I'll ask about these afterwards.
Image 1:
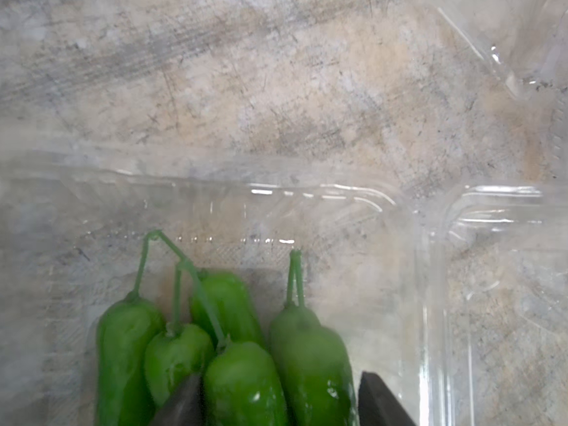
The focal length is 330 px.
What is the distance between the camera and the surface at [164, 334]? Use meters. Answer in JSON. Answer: {"value_m": 0.104}
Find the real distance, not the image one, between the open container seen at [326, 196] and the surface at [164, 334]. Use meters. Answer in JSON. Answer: {"value_m": 0.085}
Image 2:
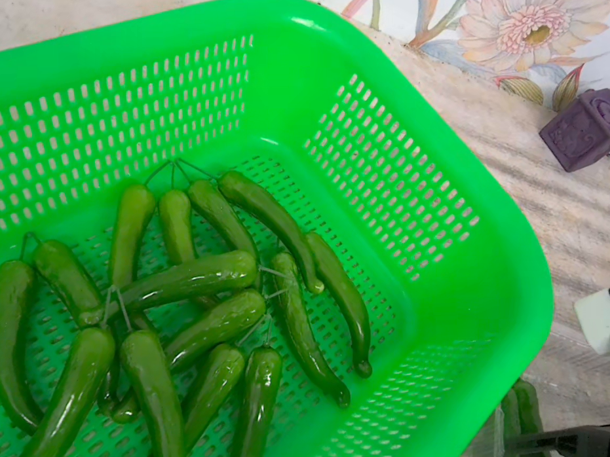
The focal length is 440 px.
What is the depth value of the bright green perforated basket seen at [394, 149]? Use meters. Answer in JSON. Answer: {"value_m": 0.317}
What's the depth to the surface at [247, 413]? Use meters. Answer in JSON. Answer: {"value_m": 0.235}
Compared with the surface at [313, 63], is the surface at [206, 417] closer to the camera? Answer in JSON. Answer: {"value": true}
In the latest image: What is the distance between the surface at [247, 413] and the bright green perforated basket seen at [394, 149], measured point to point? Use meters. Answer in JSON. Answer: {"value_m": 0.192}
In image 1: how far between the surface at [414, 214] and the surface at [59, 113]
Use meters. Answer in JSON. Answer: {"value_m": 0.158}
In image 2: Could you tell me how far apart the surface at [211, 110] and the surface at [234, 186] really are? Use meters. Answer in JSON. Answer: {"value_m": 0.053}
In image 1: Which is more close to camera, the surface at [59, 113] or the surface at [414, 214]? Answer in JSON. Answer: {"value": "surface at [59, 113]"}
